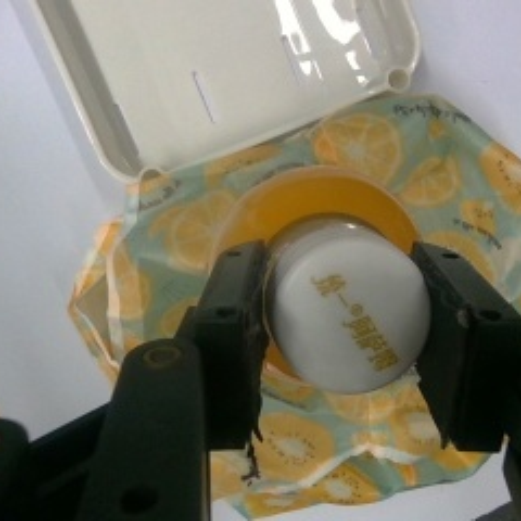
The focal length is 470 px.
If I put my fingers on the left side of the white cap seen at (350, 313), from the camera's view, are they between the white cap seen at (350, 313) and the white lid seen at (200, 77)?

Yes

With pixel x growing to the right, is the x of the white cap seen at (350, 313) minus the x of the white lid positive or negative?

Positive

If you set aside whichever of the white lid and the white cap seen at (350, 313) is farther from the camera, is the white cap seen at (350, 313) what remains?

Yes

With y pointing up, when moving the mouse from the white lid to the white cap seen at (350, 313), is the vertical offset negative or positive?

Negative

